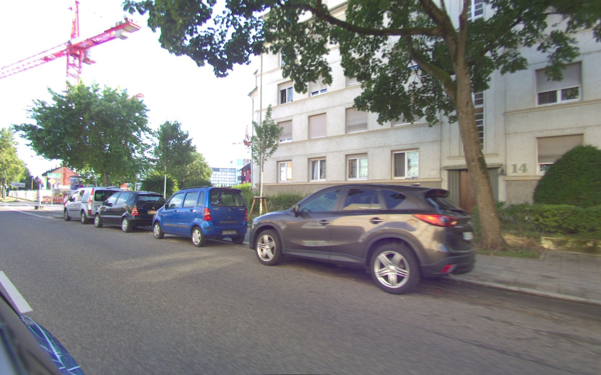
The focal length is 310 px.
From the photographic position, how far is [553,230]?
9400 millimetres

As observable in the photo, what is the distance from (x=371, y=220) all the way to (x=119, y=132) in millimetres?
26092

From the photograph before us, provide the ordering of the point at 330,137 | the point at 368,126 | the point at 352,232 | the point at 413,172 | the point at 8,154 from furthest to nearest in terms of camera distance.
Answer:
1. the point at 8,154
2. the point at 330,137
3. the point at 368,126
4. the point at 413,172
5. the point at 352,232

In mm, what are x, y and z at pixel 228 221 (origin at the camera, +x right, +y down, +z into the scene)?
(-1910, 964, 8900)

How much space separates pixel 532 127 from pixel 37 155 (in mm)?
31105

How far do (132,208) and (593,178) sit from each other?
1481 cm

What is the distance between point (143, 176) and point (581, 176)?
1154 inches

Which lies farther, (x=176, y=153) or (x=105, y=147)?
(x=105, y=147)

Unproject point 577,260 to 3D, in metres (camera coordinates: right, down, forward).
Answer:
(6.81, 1.75, 7.55)

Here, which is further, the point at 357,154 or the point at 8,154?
the point at 8,154

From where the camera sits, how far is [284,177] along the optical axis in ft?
80.2

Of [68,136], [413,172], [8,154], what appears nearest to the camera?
[413,172]

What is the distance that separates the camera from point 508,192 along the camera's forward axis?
14.6m

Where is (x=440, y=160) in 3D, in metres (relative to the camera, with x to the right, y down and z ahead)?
(7.71, -1.34, 16.62)

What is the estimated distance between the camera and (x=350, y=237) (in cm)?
508

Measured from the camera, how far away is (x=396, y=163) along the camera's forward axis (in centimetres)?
1868

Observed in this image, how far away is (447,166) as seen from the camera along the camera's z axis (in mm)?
16473

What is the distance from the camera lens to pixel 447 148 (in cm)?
1648

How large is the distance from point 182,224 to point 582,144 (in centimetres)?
1607

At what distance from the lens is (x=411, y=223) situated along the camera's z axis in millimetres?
4523

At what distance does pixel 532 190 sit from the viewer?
13961 millimetres

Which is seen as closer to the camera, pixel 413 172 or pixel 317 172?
pixel 413 172

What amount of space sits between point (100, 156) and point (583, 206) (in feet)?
94.8
